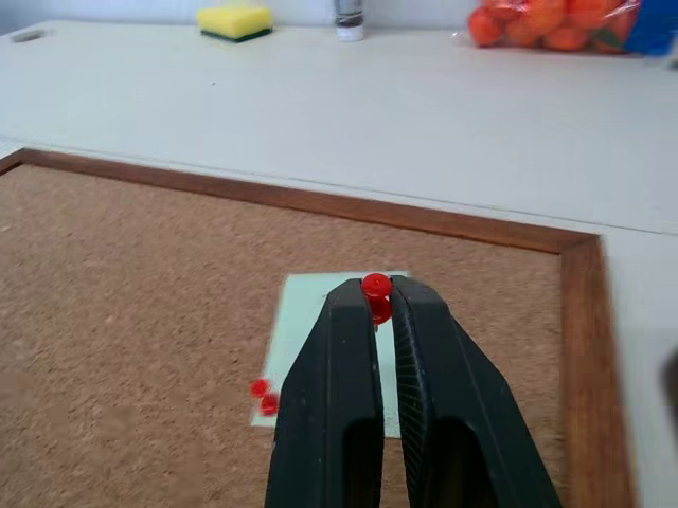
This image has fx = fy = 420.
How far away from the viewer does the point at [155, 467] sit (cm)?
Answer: Around 12.9 centimeters.
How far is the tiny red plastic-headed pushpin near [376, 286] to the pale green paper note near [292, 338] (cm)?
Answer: Around 7.6 centimeters.
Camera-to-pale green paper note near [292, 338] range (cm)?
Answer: Around 16.3 centimeters.
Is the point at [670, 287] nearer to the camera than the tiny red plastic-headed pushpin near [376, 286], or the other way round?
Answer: The tiny red plastic-headed pushpin near [376, 286].
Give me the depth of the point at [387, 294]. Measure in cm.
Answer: Around 9.4 centimeters.
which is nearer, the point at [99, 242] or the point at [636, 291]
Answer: The point at [636, 291].
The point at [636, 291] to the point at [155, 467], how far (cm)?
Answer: Around 20.4 centimeters.
